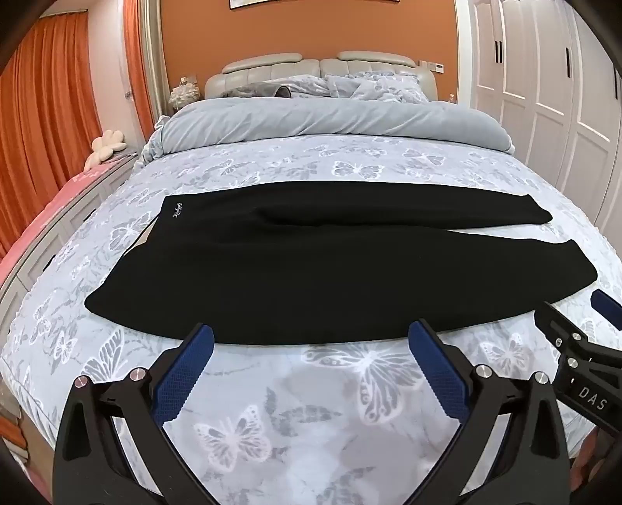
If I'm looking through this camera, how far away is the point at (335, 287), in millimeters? approx. 271 millimeters
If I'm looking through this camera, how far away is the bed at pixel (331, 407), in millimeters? approx. 178 millimeters
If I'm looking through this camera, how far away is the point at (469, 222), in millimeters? approx. 347 millimeters
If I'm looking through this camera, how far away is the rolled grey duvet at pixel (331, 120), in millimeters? approx. 839 millimeters
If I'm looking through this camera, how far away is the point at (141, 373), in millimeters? approx. 62 millimeters
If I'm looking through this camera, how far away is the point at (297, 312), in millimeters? approx. 251 millimeters
